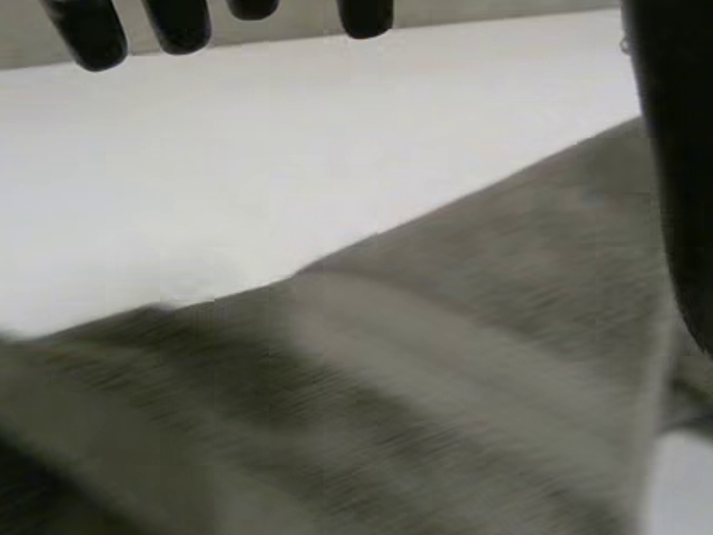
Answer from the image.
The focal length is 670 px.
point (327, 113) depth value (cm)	55.0
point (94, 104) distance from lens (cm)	56.4
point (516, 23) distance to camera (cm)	78.9
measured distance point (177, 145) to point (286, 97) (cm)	12.1
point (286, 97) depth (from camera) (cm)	57.8
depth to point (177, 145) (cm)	50.0
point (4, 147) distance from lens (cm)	49.6
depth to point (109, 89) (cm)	59.4
